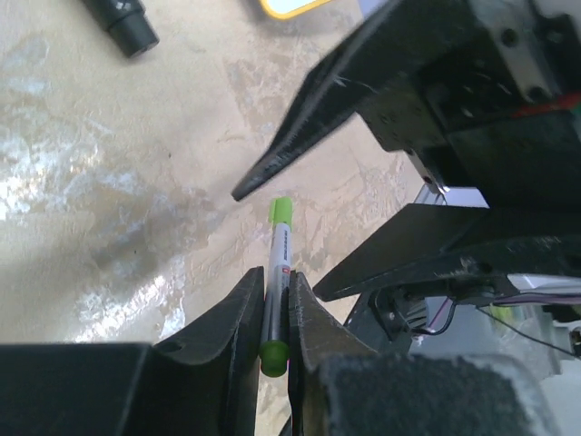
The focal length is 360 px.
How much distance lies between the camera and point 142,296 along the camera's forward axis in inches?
9.06

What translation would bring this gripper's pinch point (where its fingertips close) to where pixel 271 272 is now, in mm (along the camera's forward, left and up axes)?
(8, 3, 2)

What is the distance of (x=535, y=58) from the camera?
10.0cm

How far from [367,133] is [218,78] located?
0.911ft

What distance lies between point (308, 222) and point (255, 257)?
0.088 m

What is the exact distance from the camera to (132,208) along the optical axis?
0.771ft

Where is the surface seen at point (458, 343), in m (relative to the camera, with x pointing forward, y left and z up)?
(0.648, -0.300, -0.227)

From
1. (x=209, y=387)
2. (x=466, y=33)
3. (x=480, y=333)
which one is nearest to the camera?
(x=209, y=387)

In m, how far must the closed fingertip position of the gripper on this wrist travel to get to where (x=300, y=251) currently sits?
0.213

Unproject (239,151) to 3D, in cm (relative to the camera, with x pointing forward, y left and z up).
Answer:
(32.0, 5.2, 6.3)

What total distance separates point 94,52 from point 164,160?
0.082m

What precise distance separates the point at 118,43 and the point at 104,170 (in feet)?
0.297

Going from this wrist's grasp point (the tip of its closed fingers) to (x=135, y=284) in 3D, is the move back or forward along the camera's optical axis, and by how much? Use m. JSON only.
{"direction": "forward", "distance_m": 0.080}

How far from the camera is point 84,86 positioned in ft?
0.740

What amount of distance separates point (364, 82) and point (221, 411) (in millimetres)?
105

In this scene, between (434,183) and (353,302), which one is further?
(353,302)

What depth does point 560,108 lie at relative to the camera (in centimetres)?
10.1

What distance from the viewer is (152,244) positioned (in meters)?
0.241

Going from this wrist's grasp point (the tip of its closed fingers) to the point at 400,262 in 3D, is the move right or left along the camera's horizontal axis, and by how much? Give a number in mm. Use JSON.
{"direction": "right", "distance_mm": 55}

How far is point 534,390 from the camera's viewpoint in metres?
0.033

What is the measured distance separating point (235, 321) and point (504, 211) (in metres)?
0.115

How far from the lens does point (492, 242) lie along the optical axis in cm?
13.1

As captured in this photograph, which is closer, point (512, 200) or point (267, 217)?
point (512, 200)

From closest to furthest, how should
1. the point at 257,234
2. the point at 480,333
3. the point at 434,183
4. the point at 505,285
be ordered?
the point at 434,183 < the point at 257,234 < the point at 505,285 < the point at 480,333

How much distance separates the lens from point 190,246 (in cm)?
26.4

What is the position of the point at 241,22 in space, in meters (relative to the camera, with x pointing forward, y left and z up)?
(0.354, 0.055, 0.200)
